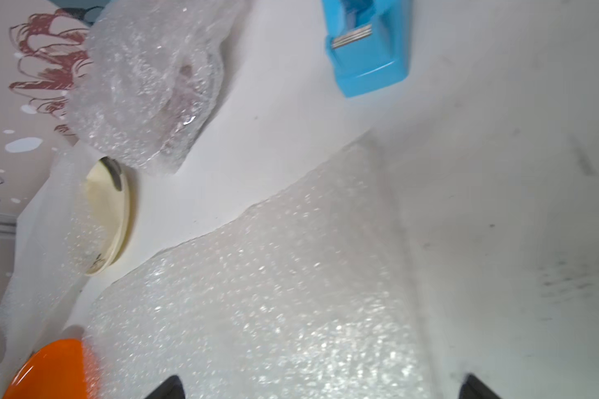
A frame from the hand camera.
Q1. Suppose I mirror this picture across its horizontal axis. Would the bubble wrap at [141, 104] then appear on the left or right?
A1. left

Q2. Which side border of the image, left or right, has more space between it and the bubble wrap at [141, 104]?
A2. right

